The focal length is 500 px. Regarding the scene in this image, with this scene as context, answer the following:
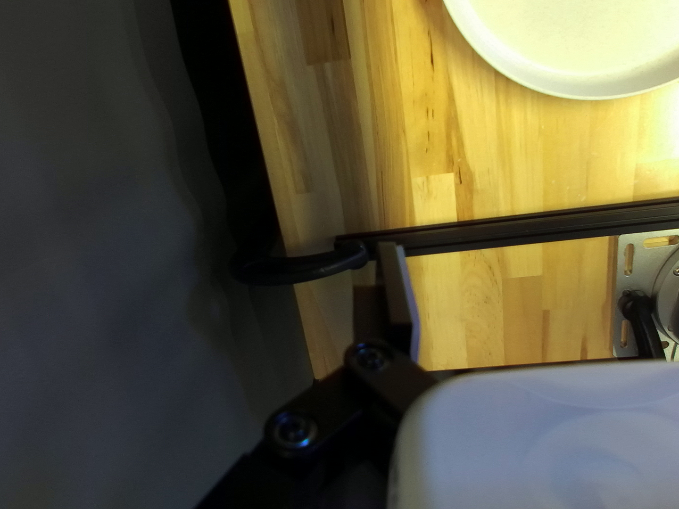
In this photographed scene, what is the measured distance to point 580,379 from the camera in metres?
0.075

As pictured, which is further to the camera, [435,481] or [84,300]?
[84,300]

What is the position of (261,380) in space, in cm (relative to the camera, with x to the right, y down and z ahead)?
(-9.3, 15.0, 59.3)

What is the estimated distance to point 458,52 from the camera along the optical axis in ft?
1.220

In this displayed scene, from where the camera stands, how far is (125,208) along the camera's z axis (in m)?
0.396

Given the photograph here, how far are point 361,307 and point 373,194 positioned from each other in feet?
1.000

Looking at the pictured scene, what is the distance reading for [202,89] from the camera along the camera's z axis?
51.3 centimetres

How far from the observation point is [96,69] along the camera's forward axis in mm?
385

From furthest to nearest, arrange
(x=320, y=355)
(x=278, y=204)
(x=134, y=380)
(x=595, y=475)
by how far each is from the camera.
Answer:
1. (x=320, y=355)
2. (x=278, y=204)
3. (x=134, y=380)
4. (x=595, y=475)

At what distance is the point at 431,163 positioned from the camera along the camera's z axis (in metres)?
0.407

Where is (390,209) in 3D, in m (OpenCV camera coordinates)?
(0.043, -0.038, 0.426)

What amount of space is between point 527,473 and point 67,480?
335mm

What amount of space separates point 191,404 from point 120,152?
0.748 feet

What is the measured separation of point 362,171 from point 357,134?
0.031 meters

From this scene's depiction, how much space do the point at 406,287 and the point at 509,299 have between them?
0.358 m

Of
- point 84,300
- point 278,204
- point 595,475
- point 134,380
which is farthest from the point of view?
point 278,204

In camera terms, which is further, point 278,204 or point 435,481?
point 278,204

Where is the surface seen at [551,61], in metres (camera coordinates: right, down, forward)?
(0.153, -0.140, 0.365)

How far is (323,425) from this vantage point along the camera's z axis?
0.093 m

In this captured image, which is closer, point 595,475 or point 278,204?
point 595,475

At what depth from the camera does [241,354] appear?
559mm

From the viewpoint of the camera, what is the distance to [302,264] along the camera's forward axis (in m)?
0.404

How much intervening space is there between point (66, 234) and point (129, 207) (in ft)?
0.237
